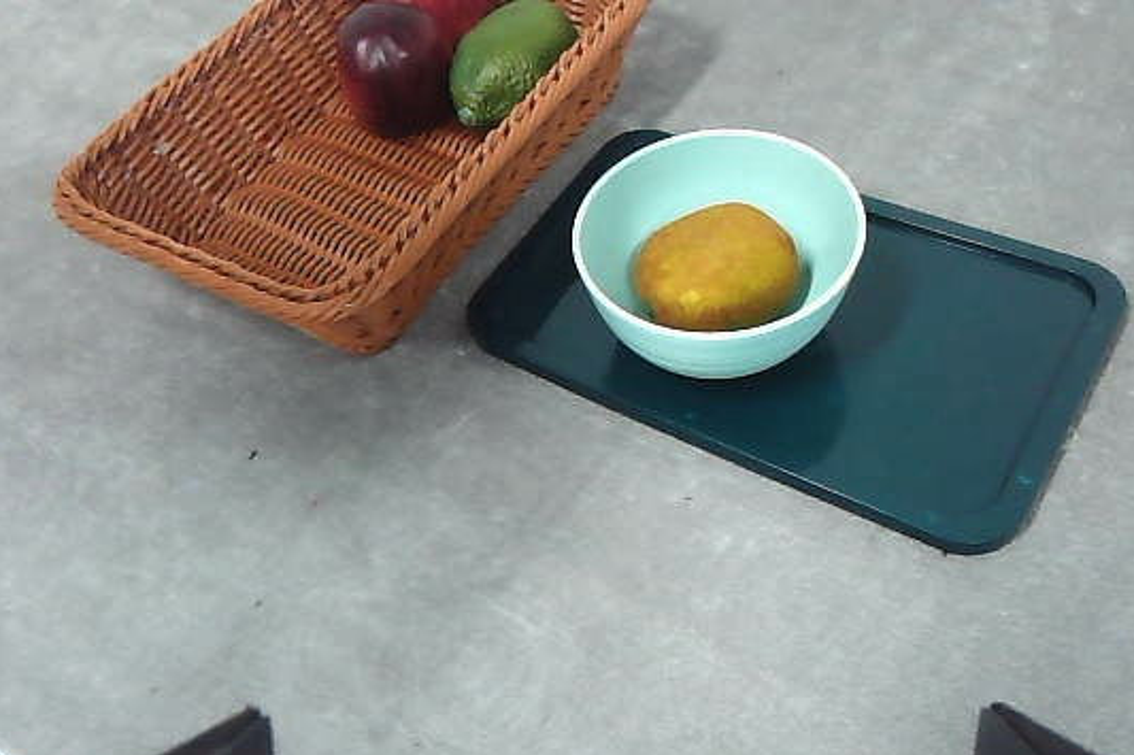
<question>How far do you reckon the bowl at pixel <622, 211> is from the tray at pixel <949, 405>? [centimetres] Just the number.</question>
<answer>16.6</answer>
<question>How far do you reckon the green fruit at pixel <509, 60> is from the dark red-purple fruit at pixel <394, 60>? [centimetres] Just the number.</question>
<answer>5.7</answer>
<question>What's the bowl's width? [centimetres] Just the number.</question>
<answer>11.6</answer>
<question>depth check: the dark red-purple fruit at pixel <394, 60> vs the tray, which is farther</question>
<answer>dark red-purple fruit</answer>
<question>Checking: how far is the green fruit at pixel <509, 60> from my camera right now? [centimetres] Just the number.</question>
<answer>47.2</answer>
